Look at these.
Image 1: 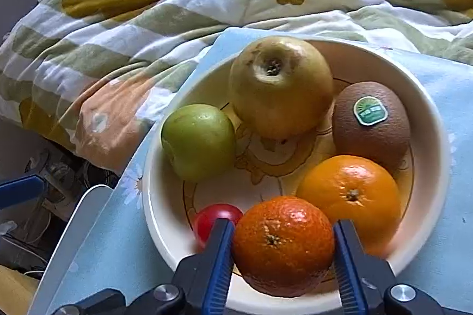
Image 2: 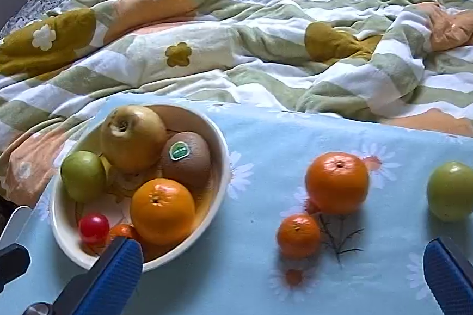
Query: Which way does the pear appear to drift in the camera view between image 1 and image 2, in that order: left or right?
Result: Left
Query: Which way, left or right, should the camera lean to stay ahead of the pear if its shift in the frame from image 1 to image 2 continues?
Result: Left
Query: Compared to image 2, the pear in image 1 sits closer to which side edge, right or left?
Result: Right
